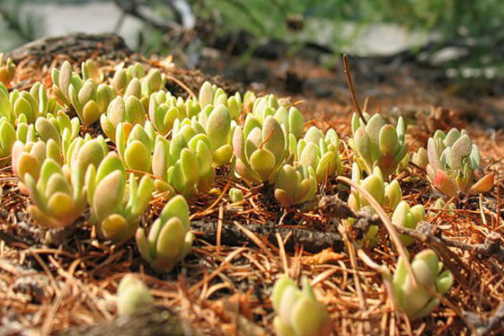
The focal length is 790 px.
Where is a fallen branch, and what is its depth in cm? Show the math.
Position in the image: (269, 234)
Edges: (193, 229), (342, 242)
Span in the image = sqrt((342 - 193)^2 + (242 - 229)^2) = 150 px
Physical span ≈ 5.3 cm
Depth = focal length * physical span / span in the image = 790 * 5.3 / 150 = 27.9 cm
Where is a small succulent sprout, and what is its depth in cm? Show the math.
Position in the image: (116, 198)
Edges: (110, 153), (123, 240)
Span in the image = sqrt((123 - 110)^2 + (240 - 153)^2) = 88 px
Physical span ≈ 2.9 cm
Depth = focal length * physical span / span in the image = 790 * 2.9 / 88 = 26.0 cm
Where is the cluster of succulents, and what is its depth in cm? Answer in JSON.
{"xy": [299, 315], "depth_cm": 22.4}
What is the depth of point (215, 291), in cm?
25.8
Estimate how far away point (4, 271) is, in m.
0.25
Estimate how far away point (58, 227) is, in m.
0.26
